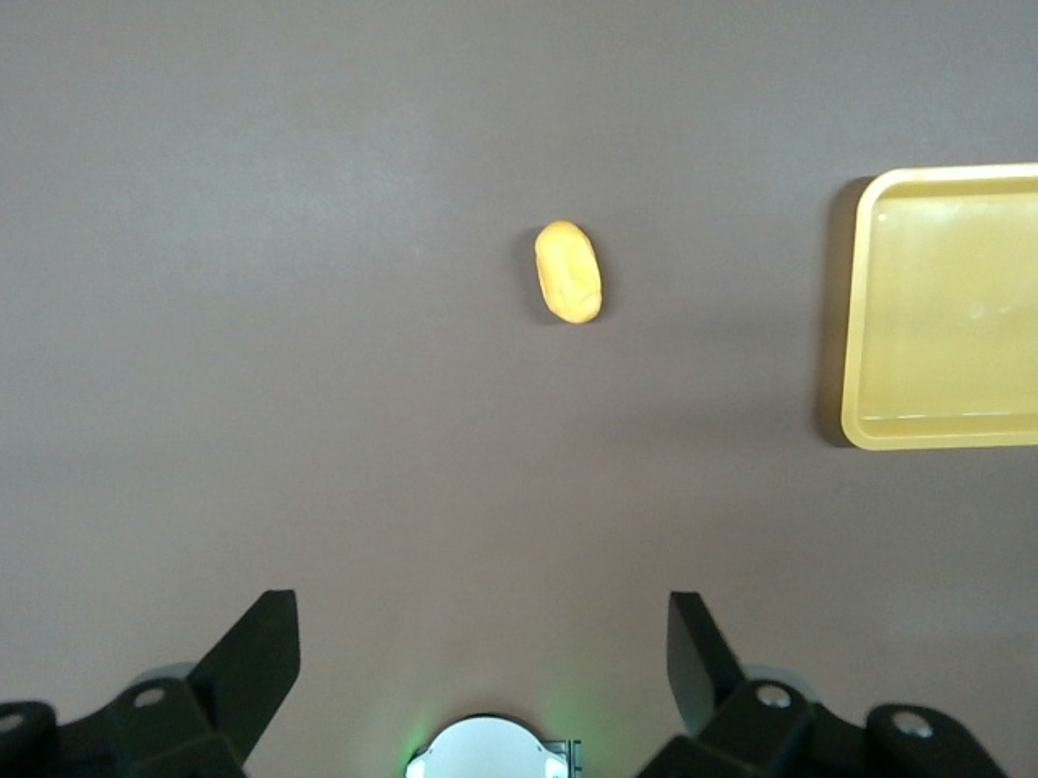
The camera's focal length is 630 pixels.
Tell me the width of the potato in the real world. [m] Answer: about 0.052 metres
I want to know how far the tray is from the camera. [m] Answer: about 0.594 metres
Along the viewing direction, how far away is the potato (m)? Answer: about 0.539 metres
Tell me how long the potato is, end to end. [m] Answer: about 0.090 metres
